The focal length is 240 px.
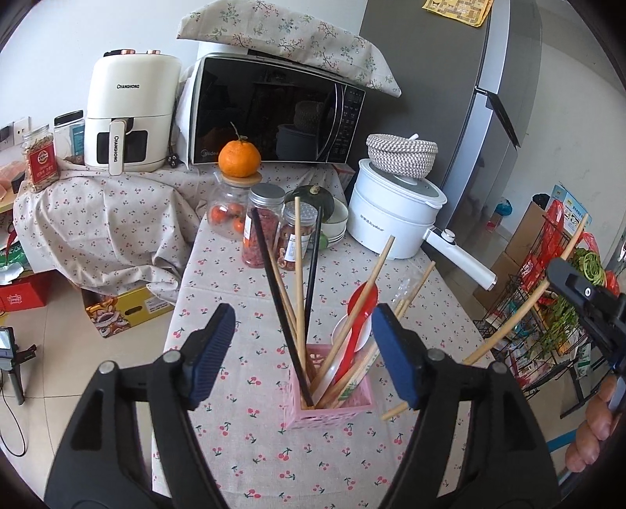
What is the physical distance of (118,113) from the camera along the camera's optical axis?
339mm

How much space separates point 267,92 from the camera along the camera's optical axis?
453mm

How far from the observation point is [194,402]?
0.061 meters

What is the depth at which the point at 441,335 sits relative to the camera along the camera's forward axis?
393 mm

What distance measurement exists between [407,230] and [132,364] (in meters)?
0.779

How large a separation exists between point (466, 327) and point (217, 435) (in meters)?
0.511

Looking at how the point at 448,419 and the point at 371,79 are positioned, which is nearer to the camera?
the point at 448,419

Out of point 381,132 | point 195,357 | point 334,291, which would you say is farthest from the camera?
point 381,132

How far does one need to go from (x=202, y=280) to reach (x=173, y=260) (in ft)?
0.792

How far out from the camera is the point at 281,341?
33.2cm

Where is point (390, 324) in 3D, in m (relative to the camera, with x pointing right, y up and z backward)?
(0.038, -0.034, -0.097)

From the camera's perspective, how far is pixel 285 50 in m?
0.383

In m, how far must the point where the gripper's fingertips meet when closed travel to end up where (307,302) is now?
0.080

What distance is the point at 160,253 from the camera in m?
0.528

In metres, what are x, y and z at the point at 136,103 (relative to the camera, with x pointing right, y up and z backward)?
(-0.352, 0.303, -0.352)

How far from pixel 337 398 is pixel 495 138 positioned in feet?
2.712

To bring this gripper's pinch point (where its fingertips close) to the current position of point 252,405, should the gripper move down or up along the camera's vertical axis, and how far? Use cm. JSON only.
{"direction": "down", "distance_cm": 16.0}

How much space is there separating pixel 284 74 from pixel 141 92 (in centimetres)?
32.0

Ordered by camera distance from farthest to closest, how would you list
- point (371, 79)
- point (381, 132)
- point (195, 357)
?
point (381, 132)
point (371, 79)
point (195, 357)

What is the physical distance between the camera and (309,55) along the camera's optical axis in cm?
42.3

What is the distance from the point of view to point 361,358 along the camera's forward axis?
214 millimetres

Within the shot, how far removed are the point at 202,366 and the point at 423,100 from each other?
0.833 metres

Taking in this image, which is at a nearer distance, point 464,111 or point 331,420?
point 331,420

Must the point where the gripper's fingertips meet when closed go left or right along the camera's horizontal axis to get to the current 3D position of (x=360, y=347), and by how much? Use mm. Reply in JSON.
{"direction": "right", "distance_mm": 58}

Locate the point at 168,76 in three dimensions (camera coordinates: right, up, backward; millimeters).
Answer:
(-302, 383, -376)

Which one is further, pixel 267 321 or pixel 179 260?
pixel 179 260

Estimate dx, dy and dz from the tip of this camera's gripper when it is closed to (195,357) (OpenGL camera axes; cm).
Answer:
(-3.7, -0.4, 5.8)
